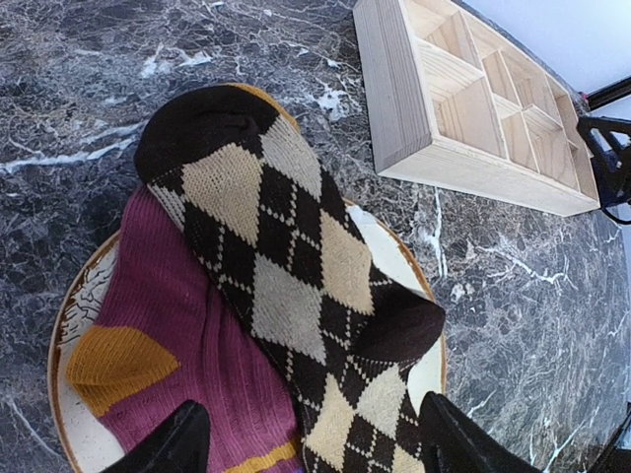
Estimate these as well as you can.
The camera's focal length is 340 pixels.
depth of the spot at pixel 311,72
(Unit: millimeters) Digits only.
209
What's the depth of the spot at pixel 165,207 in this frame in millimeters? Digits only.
122
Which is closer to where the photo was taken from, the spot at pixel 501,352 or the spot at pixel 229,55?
spot at pixel 229,55
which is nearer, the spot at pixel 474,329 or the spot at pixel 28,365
spot at pixel 28,365
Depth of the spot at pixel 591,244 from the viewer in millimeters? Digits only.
378
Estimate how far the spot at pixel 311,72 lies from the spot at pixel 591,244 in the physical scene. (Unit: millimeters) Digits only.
465
